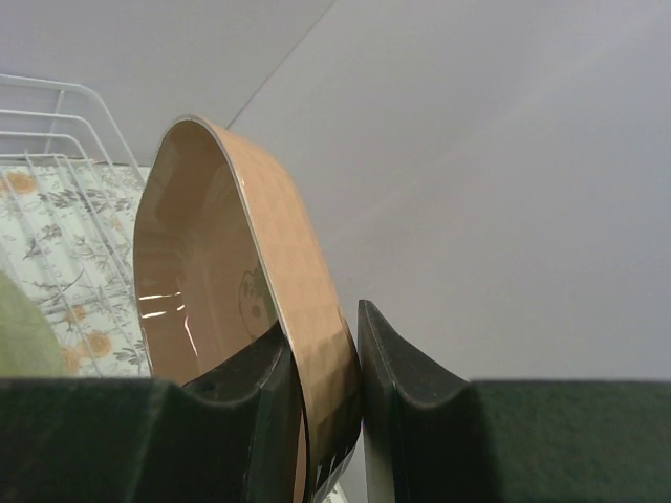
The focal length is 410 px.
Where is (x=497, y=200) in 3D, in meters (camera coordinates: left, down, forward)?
(-0.168, -0.058, 0.428)

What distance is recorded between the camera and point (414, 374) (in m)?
0.082

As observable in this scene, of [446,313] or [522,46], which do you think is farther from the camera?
[446,313]

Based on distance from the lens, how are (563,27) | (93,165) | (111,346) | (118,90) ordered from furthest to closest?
(93,165) > (118,90) > (111,346) > (563,27)

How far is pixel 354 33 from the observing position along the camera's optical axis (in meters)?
0.496

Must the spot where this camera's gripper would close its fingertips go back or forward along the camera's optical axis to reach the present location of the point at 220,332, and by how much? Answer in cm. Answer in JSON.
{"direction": "forward", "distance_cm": 6.0}

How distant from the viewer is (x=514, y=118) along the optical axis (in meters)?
0.409

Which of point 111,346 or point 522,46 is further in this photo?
point 111,346

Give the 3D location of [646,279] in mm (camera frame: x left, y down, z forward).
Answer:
(-275, 20, 360)

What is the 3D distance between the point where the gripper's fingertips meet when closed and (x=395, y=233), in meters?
0.358

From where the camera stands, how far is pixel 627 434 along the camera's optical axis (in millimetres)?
32

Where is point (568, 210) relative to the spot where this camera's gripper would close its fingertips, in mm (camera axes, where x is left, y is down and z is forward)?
(-224, -63, 242)

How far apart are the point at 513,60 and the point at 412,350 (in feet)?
1.334

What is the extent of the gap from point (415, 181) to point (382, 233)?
2.92 inches

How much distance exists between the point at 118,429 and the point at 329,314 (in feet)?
0.280

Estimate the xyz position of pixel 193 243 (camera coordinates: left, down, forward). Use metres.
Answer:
(0.074, -0.006, 0.213)

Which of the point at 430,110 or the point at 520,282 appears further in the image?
the point at 430,110

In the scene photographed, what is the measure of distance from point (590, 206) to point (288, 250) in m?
0.368

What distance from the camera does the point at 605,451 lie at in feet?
0.102

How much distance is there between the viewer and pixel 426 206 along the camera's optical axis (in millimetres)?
471

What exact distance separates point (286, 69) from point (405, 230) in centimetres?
27.7

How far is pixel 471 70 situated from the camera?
1.400ft

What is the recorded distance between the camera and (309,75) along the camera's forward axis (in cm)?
53.9

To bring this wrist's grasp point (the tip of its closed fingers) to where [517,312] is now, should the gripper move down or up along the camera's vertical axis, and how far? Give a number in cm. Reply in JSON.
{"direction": "down", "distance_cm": 4.0}

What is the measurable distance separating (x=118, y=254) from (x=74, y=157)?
0.456ft

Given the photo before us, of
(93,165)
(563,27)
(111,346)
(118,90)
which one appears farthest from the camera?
(93,165)

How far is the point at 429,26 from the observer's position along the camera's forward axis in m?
0.446
